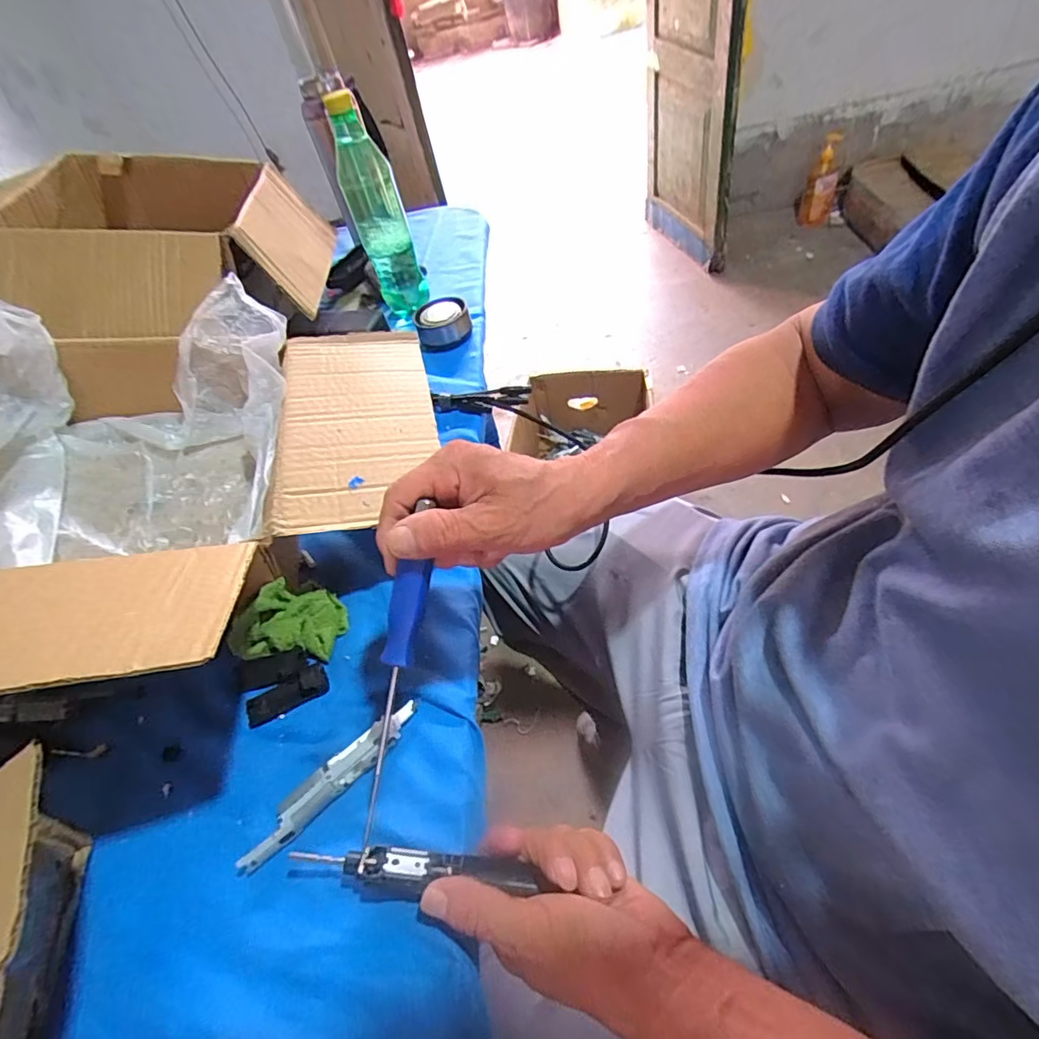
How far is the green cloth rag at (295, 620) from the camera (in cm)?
40.4
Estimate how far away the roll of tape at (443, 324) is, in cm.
64.6
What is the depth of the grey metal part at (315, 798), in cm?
33.4
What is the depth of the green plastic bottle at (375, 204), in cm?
65.0
